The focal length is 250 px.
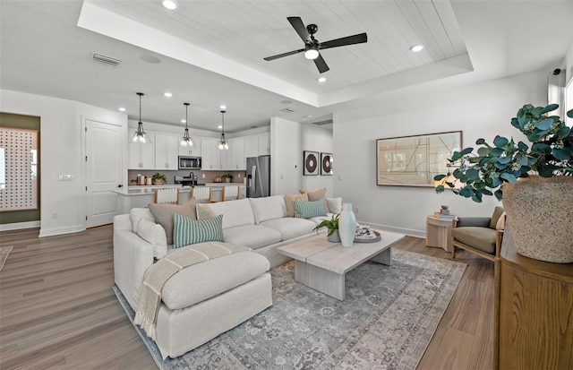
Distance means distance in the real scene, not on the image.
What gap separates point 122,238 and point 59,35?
7.30ft

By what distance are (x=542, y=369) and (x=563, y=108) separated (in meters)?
3.85

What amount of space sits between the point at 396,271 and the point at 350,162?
2.87 meters

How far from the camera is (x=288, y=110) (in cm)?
539

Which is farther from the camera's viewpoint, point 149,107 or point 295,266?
point 149,107

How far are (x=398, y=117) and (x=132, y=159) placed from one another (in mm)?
6290

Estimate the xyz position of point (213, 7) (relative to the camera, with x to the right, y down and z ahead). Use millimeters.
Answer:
(-725, -1761, 2461)

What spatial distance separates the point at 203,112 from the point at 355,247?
462cm

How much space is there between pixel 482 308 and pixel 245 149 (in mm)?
6309

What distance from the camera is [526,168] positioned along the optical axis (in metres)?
0.73

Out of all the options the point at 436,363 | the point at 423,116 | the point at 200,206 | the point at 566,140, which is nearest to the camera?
the point at 566,140

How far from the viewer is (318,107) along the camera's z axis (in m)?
5.12

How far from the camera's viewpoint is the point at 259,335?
188cm

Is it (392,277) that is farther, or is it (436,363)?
(392,277)

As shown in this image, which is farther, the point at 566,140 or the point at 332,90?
the point at 332,90

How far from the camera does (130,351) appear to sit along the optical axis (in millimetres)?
1735

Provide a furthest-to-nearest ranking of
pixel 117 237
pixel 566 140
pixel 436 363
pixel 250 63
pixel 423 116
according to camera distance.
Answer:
pixel 423 116 → pixel 250 63 → pixel 117 237 → pixel 436 363 → pixel 566 140

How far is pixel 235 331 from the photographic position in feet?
6.31

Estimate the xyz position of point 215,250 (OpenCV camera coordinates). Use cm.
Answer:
(-64, 59, 223)

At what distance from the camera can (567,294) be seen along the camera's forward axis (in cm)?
64

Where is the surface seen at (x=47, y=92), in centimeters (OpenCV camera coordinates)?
(-434, -167, 449)

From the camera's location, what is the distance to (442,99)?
4223 mm

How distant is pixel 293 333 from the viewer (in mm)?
1896
